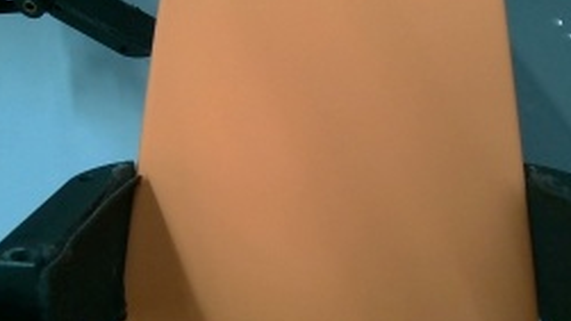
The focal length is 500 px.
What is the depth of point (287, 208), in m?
0.081
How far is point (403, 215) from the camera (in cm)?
8.0
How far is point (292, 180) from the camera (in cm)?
8.2
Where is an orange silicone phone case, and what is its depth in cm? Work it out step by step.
Position in the image: (333, 299)
Edges: (142, 152), (519, 152)
Size in pixels = 519 - 142 = 377 px
Real size ~ 6.4 cm
Depth = focal length * real size / size in pixels = 500 * 6.4 / 377 = 8.5 cm
